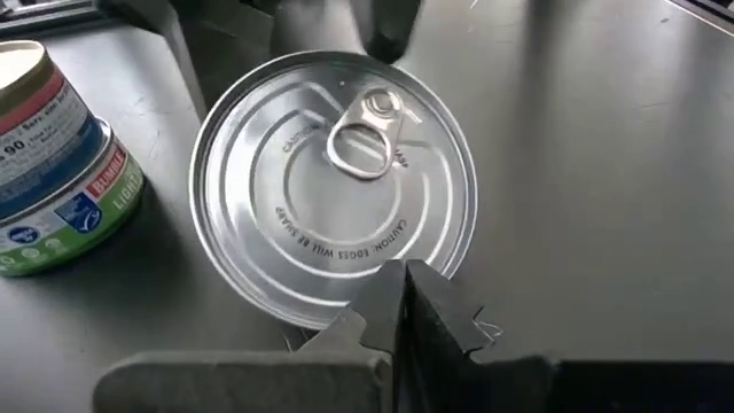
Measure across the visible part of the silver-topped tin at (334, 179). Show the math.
True size: about 8.6 cm
Opposite edges: (199, 233), (459, 130)
Size in the image = sqrt((459 - 199)^2 + (233 - 130)^2) = 280 px
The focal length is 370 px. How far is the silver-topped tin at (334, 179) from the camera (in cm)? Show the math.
Depth = focal length * true size / size in the image = 370 * 8.6 / 280 = 11.4 cm
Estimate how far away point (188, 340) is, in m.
0.14
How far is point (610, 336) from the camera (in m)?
0.12
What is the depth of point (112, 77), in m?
0.32
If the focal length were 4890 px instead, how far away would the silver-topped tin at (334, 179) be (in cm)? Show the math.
Depth = focal length * true size / size in the image = 4890 * 8.6 / 280 = 150.2 cm
